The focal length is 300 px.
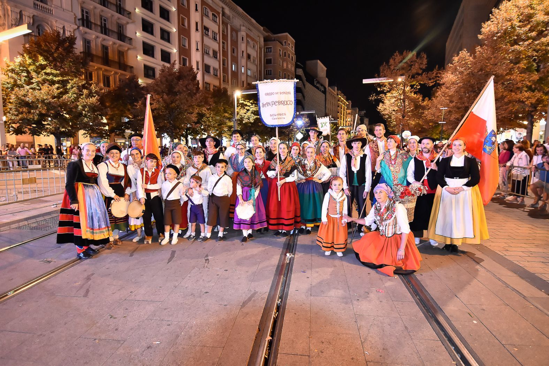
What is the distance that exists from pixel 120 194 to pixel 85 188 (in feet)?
2.55

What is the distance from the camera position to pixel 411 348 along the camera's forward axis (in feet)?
9.78

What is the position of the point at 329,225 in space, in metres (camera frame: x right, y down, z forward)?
(0.99, 0.76, 5.49)

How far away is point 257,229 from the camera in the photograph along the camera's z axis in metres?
7.09

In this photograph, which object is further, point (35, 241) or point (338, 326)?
point (35, 241)

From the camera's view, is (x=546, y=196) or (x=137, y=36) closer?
(x=546, y=196)

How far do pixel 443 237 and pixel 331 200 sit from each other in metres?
2.21

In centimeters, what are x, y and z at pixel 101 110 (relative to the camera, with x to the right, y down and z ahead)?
(-1210, -508, 2128)

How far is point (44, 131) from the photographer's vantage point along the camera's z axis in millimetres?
18766

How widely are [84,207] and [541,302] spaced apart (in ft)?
22.7

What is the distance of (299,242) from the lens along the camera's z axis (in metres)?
6.29

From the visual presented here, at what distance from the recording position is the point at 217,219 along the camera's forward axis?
6.67 m

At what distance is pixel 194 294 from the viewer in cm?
404

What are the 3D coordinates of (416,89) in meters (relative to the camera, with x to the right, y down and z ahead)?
(11.68, -7.74, 25.05)

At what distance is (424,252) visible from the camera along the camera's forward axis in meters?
5.68

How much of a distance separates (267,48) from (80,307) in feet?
228

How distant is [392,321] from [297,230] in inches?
148

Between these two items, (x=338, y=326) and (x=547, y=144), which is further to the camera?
(x=547, y=144)

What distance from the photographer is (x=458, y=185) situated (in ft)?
17.8

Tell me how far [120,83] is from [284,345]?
95.7 ft

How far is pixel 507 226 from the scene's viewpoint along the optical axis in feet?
24.3

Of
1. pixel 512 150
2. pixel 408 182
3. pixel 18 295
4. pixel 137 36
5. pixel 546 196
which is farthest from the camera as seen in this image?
pixel 137 36

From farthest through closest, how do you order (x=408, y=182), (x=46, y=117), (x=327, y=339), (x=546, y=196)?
(x=46, y=117), (x=546, y=196), (x=408, y=182), (x=327, y=339)
